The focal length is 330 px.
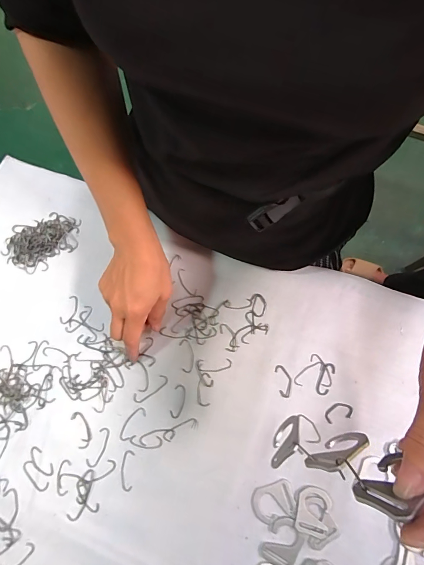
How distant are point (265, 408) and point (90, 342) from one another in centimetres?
23.0

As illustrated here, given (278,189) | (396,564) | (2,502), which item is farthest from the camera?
(2,502)

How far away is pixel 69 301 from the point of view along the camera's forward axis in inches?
17.43

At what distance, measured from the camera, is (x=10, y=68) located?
60.92 inches

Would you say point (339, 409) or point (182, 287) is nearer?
point (339, 409)

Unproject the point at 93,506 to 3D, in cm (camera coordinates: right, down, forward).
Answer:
(-12.8, 24.4, 37.3)

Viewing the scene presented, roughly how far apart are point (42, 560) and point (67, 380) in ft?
0.587

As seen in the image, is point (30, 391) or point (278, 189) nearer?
point (278, 189)

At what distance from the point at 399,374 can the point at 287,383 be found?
0.439 feet

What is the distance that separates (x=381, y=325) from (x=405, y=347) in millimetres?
36

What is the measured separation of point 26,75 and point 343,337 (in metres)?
1.829

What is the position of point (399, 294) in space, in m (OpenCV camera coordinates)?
(0.239, 0.016, 0.414)

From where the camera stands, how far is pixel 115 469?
0.383 m

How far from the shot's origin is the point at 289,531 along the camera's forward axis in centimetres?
35.3

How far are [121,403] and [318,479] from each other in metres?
0.239

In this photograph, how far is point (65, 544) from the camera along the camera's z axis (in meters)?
0.363

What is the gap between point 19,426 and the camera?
0.401 metres

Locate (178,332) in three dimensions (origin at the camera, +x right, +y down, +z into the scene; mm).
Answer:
(-41, 63, 423)

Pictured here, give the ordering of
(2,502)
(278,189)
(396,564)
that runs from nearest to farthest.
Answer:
(278,189) < (396,564) < (2,502)

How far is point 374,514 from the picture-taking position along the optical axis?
352mm

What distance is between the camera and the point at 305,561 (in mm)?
345

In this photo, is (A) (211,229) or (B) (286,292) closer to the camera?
(A) (211,229)

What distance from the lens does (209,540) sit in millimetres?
354
